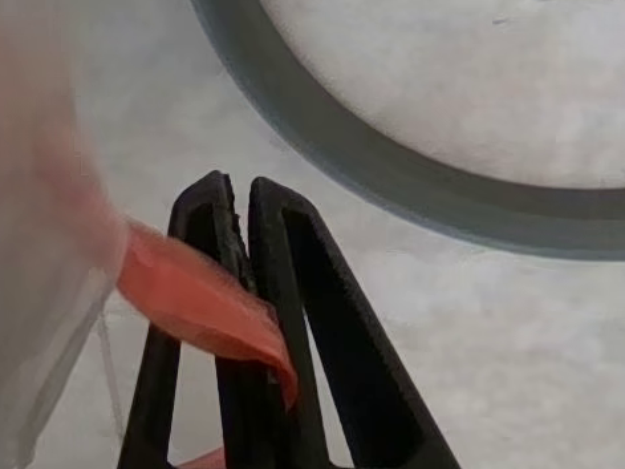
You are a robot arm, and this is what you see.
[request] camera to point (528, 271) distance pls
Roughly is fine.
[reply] The camera is 32 centimeters from point (528, 271).
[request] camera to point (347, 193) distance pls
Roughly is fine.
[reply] The camera is 30 centimeters from point (347, 193).
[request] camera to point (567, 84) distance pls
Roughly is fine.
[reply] The camera is 27 centimeters from point (567, 84).
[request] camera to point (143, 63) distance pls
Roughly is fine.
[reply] The camera is 27 centimeters from point (143, 63).
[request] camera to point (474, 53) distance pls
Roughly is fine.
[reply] The camera is 27 centimeters from point (474, 53).
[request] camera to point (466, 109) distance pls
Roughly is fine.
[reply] The camera is 28 centimeters from point (466, 109).
